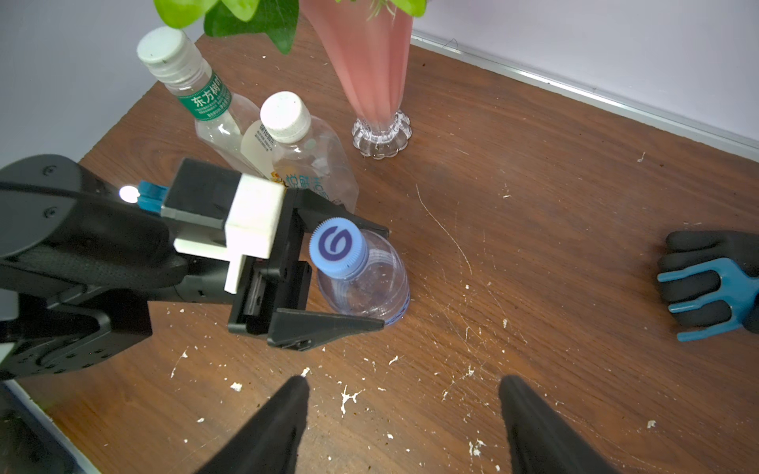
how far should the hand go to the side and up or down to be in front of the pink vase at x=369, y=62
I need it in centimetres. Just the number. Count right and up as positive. -2.6, 11.7
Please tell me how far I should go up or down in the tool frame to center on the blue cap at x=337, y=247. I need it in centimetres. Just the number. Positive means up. 0.7
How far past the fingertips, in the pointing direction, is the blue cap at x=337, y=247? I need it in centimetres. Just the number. 8.7
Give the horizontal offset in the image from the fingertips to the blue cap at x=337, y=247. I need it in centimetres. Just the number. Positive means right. -3.7
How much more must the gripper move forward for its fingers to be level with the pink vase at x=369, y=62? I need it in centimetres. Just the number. 24.3
